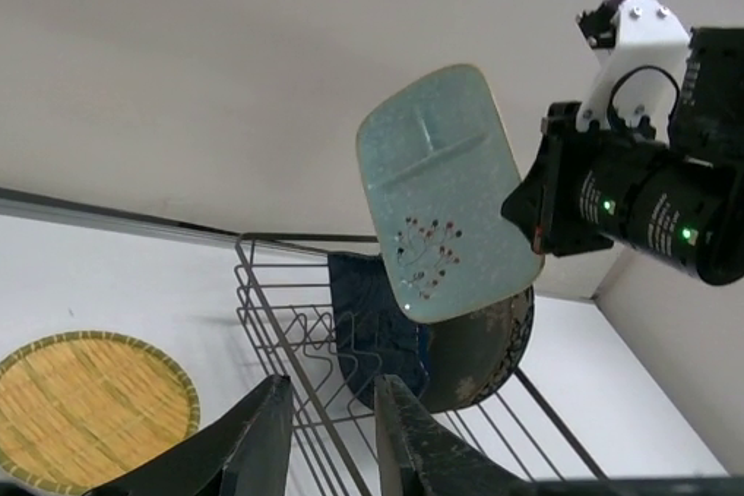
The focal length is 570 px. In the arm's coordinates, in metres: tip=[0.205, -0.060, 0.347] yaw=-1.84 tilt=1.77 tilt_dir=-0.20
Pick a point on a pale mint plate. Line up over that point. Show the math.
Pale mint plate: at (439, 170)
Going straight down, the gripper lands: below the picture
Offset right in the picture ~ 0.113 m
Offset up in the picture ~ 0.363 m
Picture right, in the arm's axes = (cos(yaw), sin(yaw)) = (cos(-1.84), sin(-1.84)) = (-0.266, -0.964)
Picture up, in the arm's axes = (-sin(yaw), cos(yaw)) = (0.964, -0.266)
Move = offset right * picture right + offset up * picture up = 0.113 * (-0.266, -0.964) + 0.363 * (0.964, -0.266) = (0.320, -0.205) m
New position = tip + move = (0.205, -0.060) + (0.320, -0.205) = (0.525, -0.265) m
Length of the move = sqrt(0.320**2 + (-0.205)**2) = 0.380 m
Lined up already (within 0.02 m)? 0.380 >= 0.02, so no
